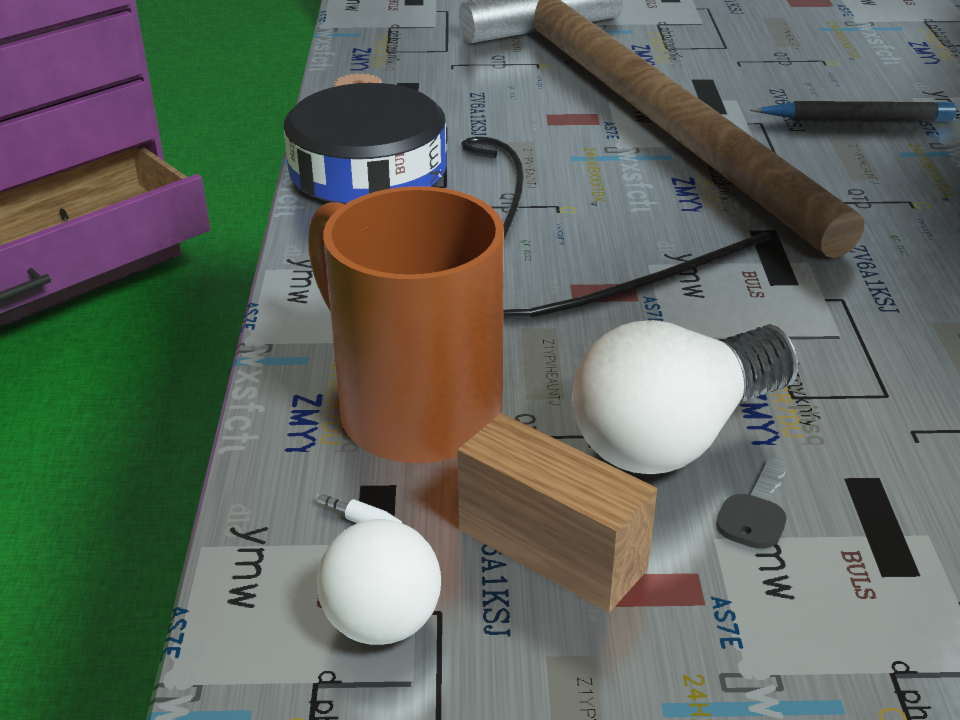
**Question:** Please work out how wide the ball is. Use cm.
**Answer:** 3.9 cm

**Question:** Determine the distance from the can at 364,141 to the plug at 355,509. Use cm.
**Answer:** 23.8 cm

